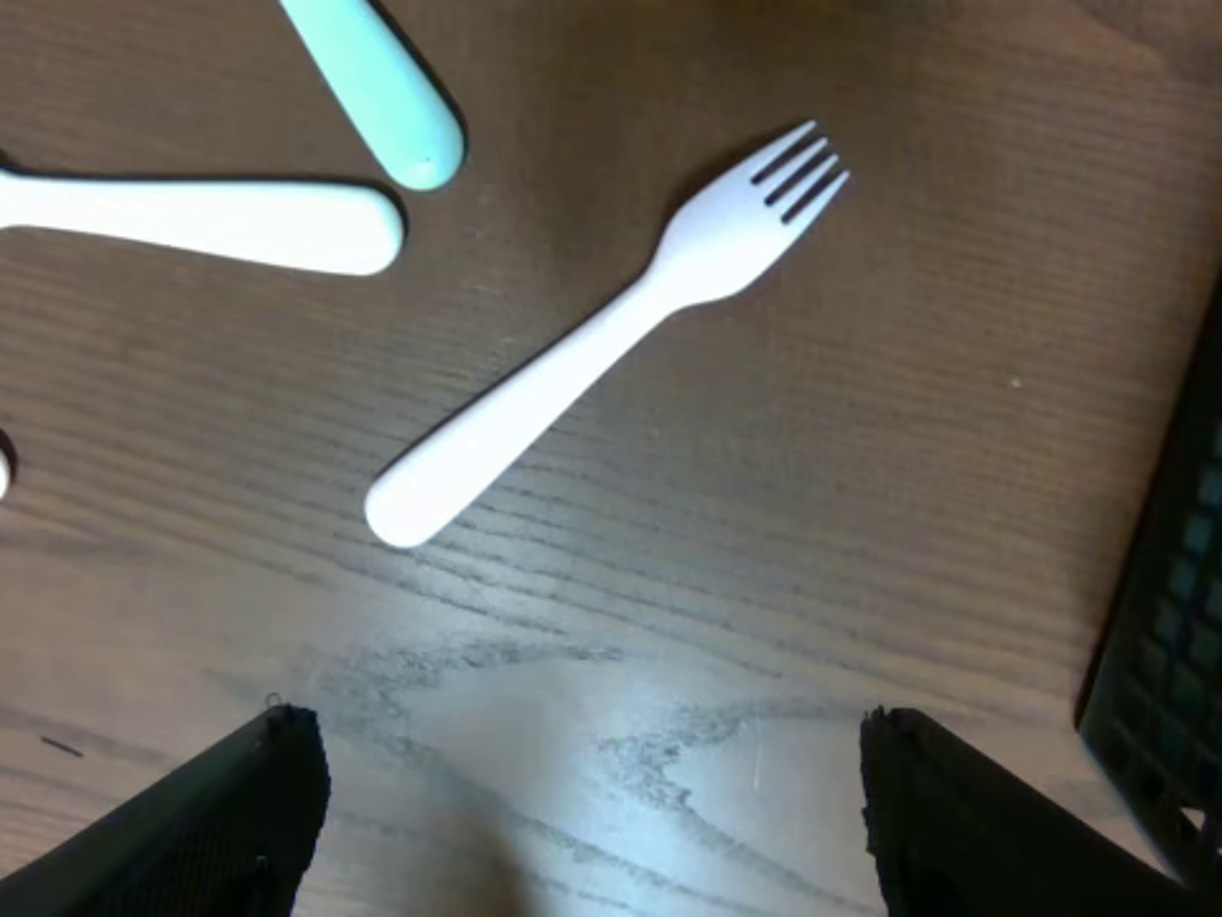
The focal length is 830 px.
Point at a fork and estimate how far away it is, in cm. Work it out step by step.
Location: (739, 225)
Edge pixels: (385, 540), (826, 147)
Size in the image = √((826 − 385)² + (540 − 147)²) = 591 px
Actual size ≈ 16.0 cm
Depth = focal length × actual size / size in the image = 830 × 16.0 / 591 = 22.5 cm
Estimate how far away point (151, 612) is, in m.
0.246
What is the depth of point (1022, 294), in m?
0.219
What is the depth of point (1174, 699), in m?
0.204
